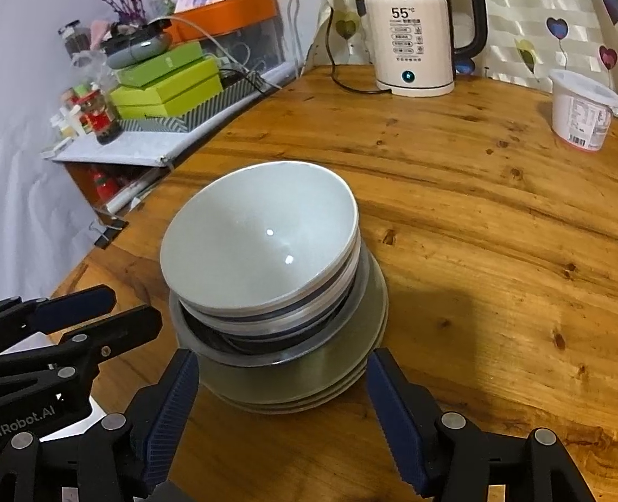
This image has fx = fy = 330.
the surface at (501, 290) z-depth	9.1 inches.
the white bowl at pixel (259, 241) z-depth	8.6 inches.
the surface at (403, 486) z-depth	6.1 inches.
